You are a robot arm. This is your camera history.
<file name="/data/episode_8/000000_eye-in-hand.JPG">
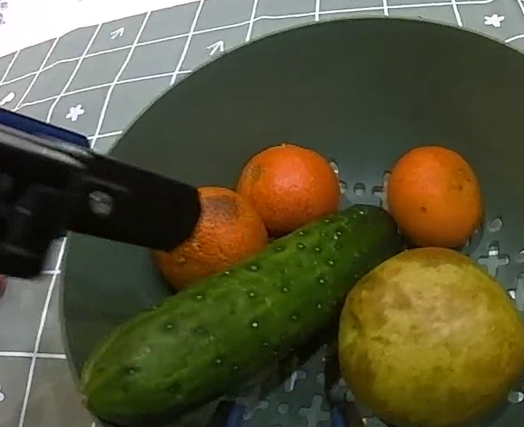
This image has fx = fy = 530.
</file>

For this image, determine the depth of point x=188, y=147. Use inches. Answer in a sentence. Point x=188, y=147 has a depth from the camera of 9.1 inches.
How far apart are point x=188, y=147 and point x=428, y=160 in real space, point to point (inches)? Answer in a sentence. The actual distance between point x=188, y=147 and point x=428, y=160 is close to 4.0 inches.
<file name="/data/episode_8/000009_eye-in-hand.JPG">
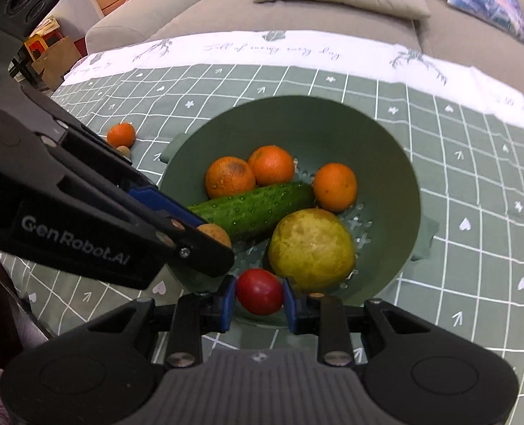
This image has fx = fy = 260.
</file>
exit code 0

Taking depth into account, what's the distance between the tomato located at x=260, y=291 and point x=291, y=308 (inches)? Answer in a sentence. The distance from the tomato located at x=260, y=291 to point x=291, y=308 is 1.4 inches.
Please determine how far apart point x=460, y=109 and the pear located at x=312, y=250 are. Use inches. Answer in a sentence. Point x=460, y=109 and the pear located at x=312, y=250 sit about 13.7 inches from each other.
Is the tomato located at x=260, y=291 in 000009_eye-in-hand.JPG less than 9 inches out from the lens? yes
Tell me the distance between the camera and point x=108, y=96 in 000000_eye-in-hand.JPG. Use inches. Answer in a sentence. The scene depth at point x=108, y=96 in 000000_eye-in-hand.JPG is 14.3 inches.
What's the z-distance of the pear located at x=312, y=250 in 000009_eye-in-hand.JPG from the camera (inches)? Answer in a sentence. The estimated depth of the pear located at x=312, y=250 in 000009_eye-in-hand.JPG from the camera is 7.1 inches.
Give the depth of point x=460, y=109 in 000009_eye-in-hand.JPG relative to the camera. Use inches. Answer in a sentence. From where the picture was taken, point x=460, y=109 in 000009_eye-in-hand.JPG is about 11.8 inches away.
